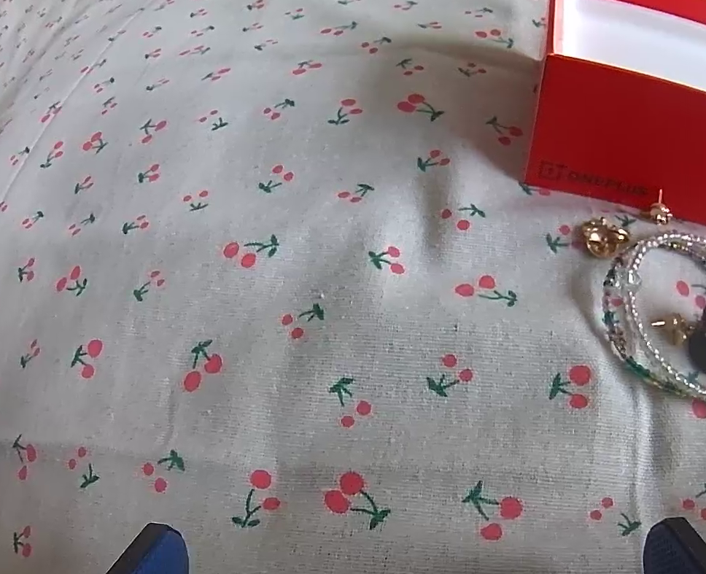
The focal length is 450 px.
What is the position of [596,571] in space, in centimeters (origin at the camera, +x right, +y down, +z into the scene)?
(6.0, 7.0, 10.9)

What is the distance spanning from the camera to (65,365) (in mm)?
176

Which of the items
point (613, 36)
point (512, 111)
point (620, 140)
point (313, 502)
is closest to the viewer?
point (313, 502)

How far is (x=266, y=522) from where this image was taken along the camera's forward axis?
0.13 m

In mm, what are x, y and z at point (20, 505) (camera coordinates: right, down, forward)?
(-120, 70, 149)

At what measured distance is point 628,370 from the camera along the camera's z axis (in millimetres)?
143

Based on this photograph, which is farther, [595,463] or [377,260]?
[377,260]

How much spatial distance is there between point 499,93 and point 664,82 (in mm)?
92

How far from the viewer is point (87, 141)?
0.817ft

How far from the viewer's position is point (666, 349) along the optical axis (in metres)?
0.14

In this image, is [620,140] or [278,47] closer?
[620,140]

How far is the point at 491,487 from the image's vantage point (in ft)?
0.42

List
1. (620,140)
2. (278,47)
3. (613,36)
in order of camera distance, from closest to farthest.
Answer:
(620,140)
(613,36)
(278,47)

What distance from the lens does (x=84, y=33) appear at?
350 millimetres

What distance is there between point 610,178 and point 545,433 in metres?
0.10

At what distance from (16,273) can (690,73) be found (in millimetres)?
300

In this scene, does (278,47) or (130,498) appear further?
(278,47)

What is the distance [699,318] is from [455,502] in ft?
0.34

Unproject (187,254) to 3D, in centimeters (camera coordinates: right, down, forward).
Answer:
(-6.0, -1.3, 18.9)

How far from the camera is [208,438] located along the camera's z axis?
15.1 centimetres

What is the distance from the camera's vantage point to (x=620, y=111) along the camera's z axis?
15.2 centimetres

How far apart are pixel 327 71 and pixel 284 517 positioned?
193mm

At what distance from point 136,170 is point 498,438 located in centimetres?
18.9
